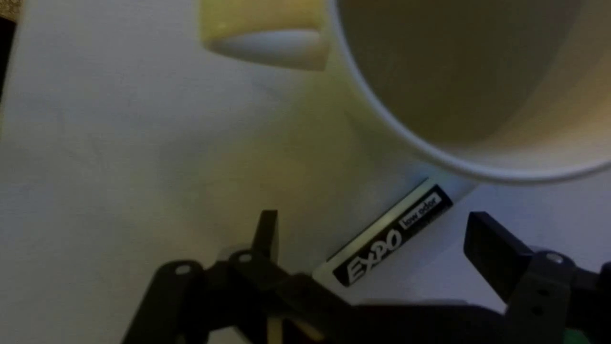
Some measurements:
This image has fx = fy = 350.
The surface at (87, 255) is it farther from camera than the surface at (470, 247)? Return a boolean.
True
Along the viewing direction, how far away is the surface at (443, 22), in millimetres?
162 mm.
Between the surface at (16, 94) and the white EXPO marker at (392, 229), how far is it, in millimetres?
191 mm.
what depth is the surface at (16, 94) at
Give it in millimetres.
167 mm.
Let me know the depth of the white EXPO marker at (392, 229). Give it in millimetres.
169 mm.
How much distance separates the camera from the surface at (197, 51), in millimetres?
165 mm.
